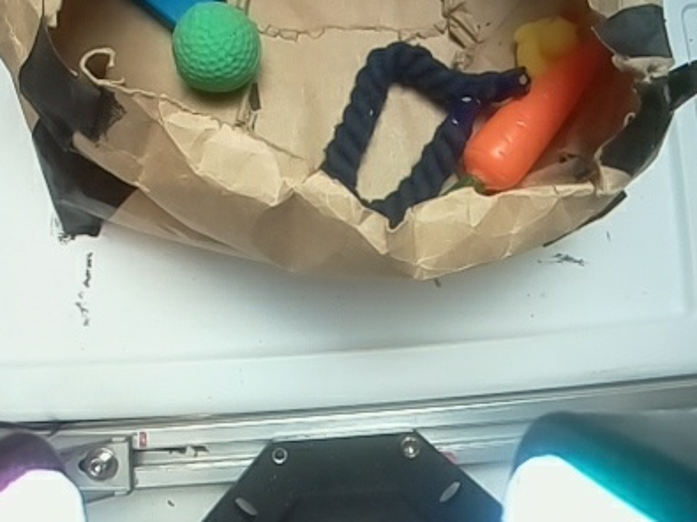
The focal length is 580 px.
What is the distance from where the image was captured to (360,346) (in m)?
0.313

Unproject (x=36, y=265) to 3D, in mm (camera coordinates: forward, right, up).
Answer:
(293, -167, -2)

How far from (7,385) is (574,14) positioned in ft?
1.157

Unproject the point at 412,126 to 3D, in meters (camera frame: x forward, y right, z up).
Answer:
(0.308, 0.033, 0.070)

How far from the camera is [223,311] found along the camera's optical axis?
30.4cm

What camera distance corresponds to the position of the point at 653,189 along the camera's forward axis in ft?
1.116

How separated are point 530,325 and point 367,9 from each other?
0.190m

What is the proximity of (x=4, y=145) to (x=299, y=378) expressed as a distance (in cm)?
20.5

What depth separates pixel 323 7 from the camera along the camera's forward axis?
308 millimetres

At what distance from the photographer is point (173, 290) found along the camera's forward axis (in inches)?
11.87

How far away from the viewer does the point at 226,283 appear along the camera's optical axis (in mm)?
305

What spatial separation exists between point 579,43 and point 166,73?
0.688ft

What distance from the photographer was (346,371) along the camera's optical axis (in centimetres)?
31.1

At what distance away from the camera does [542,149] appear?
295 millimetres

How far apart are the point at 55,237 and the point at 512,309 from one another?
249 mm

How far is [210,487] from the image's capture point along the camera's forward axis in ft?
1.003

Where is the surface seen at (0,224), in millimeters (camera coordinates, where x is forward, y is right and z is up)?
(292, -187, 20)
